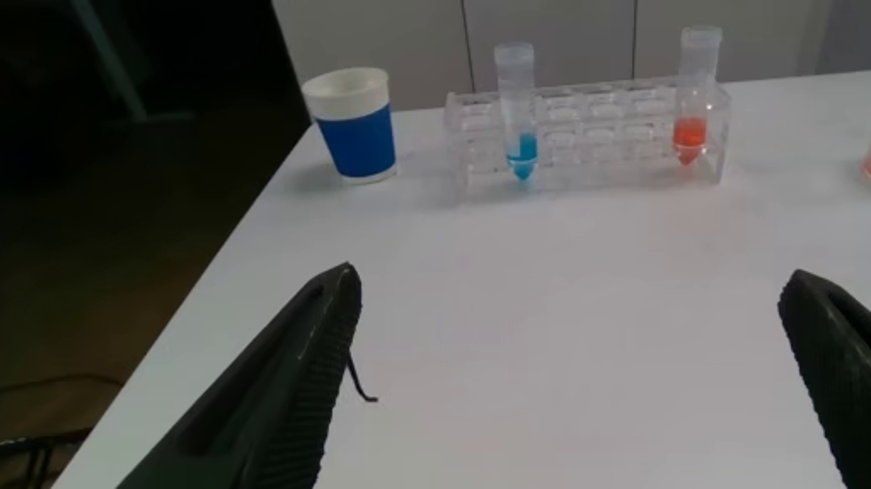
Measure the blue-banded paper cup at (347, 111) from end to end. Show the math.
Actual span: about 10.6 cm
Edges: (343, 70), (354, 181)
Span in the image = sqrt((354 - 343)^2 + (181 - 70)^2) = 112 px
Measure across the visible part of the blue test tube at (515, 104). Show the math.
Actual span: about 10.8 cm
Edges: (513, 43), (519, 177)
Span in the image = sqrt((519 - 513)^2 + (177 - 43)^2) = 134 px
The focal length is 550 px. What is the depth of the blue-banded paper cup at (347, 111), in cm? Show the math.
Distance from the camera = focal length * actual span / span in the image = 550 * 10.6 / 112 = 52.1 cm
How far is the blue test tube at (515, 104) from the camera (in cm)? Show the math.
Distance from the camera = focal length * actual span / span in the image = 550 * 10.8 / 134 = 44.3 cm
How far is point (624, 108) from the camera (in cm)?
46.5
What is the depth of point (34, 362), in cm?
160.8
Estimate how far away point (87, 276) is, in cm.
194.1
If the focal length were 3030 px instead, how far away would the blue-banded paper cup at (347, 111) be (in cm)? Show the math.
Distance from the camera = focal length * actual span / span in the image = 3030 * 10.6 / 112 = 286.8 cm
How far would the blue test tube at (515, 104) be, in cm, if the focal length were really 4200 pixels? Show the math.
Distance from the camera = focal length * actual span / span in the image = 4200 * 10.8 / 134 = 338.5 cm
